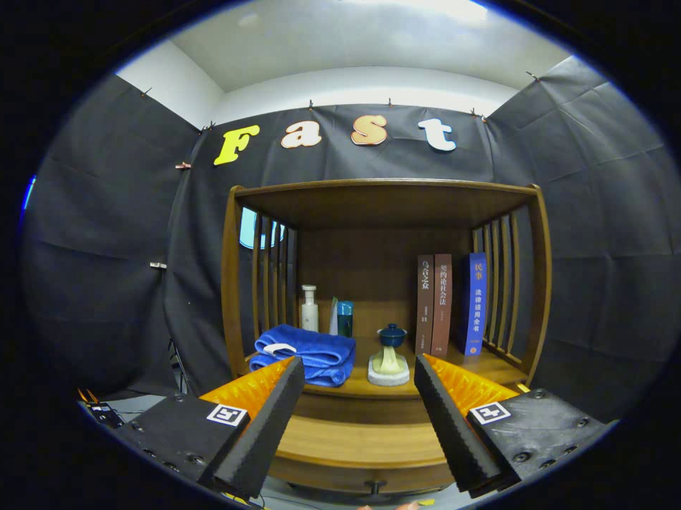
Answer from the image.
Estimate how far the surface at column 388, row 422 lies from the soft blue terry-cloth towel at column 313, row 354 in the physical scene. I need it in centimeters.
About 19.7 centimeters.
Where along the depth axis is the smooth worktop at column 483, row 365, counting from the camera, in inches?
It's 13.8 inches away.
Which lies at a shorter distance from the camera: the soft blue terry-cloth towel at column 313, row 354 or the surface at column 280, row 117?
The closer one is the soft blue terry-cloth towel at column 313, row 354.
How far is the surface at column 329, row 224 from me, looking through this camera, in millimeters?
Its depth is about 631 millimeters.
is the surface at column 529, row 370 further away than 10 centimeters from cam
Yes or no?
yes
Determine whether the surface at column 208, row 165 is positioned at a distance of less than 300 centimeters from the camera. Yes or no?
yes
